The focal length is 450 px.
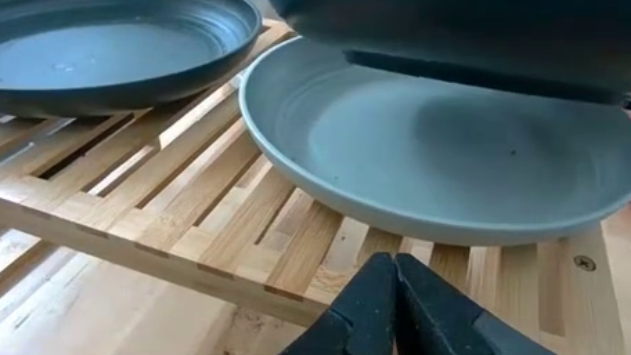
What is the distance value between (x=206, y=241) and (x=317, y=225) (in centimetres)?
4.3

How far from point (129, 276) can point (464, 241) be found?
12.30 inches

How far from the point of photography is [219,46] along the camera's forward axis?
0.298 m

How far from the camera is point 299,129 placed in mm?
222

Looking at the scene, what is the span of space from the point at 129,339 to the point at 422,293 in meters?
0.310

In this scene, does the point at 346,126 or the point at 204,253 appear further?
the point at 346,126

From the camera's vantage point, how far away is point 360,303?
0.075 meters

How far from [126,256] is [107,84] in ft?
0.254

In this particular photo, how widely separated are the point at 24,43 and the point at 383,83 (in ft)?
0.720

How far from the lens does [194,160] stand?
217mm

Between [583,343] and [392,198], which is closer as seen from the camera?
[583,343]

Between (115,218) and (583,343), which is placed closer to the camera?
(583,343)

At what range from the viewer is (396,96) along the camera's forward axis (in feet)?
0.846

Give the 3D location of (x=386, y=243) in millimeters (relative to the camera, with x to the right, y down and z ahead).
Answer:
(29, 27, 177)

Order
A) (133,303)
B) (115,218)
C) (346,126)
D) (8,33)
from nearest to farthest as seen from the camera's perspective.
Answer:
(115,218) → (346,126) → (8,33) → (133,303)

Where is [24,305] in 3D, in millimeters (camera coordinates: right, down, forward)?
(-219, 97, 352)

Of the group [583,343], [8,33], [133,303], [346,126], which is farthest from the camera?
[133,303]

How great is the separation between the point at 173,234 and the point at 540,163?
169 millimetres

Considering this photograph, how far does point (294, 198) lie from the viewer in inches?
7.82

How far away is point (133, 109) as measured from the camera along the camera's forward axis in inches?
8.80

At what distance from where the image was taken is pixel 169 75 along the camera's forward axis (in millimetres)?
220

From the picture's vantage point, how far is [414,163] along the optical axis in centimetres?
20.9

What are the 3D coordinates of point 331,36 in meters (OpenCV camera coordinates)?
(0.006, -0.052, 0.168)
